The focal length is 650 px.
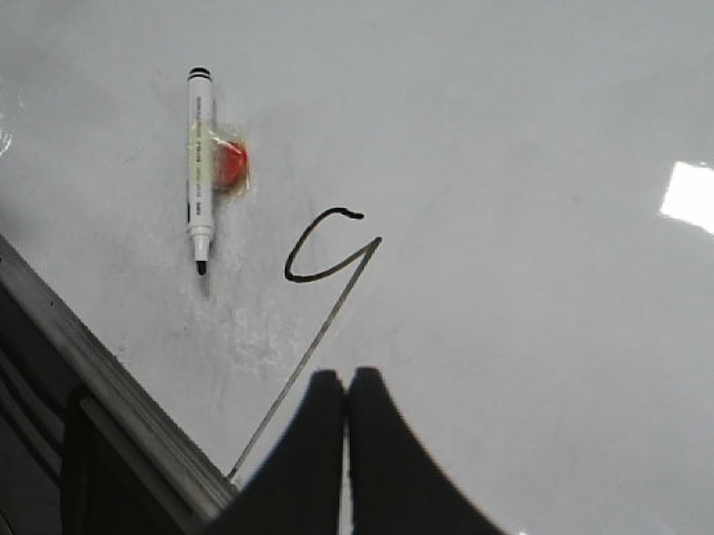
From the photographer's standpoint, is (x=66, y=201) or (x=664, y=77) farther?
(x=66, y=201)

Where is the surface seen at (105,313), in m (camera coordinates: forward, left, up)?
(0.386, 0.149, -0.027)

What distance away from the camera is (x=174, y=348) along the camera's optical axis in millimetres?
361

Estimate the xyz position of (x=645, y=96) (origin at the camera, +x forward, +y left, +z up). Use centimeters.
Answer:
(31.8, -14.1, 8.4)

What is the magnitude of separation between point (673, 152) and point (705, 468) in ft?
0.46

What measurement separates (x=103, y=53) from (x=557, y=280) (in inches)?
14.31

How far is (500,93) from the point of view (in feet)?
1.14

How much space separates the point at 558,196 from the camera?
316mm

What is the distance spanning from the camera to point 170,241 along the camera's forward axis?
15.33 inches

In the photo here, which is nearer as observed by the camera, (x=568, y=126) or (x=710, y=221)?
(x=710, y=221)

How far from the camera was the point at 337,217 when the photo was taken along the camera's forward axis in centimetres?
35.6

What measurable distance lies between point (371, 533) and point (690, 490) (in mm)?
237

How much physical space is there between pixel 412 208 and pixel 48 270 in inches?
9.37

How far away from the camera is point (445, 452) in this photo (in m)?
0.29

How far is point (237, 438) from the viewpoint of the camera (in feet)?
1.08

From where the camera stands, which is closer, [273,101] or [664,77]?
[664,77]

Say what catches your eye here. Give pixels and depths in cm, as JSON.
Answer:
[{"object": "marker", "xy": [199, 188], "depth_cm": 37.3}]

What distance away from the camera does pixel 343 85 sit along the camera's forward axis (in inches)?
15.15
